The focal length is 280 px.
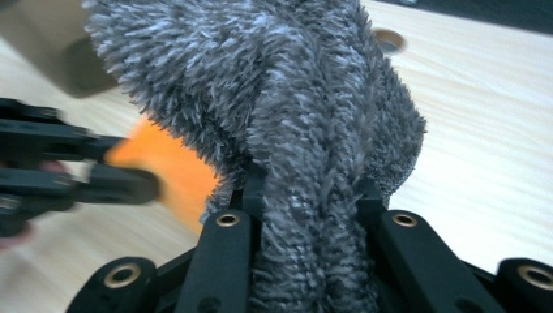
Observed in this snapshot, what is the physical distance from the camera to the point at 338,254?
7.2cm

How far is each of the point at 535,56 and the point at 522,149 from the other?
13.9 centimetres

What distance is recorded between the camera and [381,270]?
0.070 metres

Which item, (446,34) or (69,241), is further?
(446,34)

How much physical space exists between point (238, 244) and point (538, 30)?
1.498ft

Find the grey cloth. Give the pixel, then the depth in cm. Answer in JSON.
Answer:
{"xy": [287, 131], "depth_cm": 7.6}

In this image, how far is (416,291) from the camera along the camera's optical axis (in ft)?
0.168

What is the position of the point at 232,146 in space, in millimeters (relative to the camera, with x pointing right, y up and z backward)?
(-14, 3, -92)

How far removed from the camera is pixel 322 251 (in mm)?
72

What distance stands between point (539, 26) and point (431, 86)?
182 millimetres

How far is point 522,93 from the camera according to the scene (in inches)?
11.18

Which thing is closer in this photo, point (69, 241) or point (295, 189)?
point (295, 189)

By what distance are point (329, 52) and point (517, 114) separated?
11.28 inches

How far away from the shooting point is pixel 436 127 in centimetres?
26.7

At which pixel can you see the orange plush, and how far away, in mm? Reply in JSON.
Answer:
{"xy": [166, 172], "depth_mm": 150}

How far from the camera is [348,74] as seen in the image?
0.081 m

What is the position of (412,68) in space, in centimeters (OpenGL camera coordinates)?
(15.2, 9.7, -31.3)

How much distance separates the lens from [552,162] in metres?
0.240
